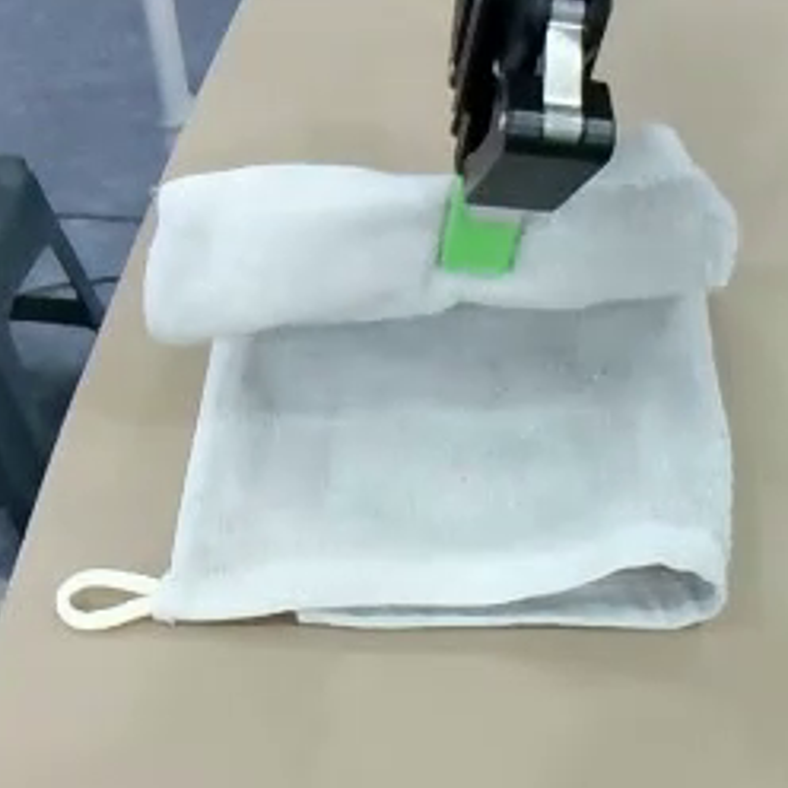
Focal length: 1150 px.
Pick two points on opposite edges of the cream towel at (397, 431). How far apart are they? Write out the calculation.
Physical size ≈ 14.8 cm
Edges: (397, 176), (397, 624)
Size in pixels = 624 − 176 = 448 px
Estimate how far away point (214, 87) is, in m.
0.564
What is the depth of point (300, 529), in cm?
40.2
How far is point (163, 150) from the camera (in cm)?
193.3
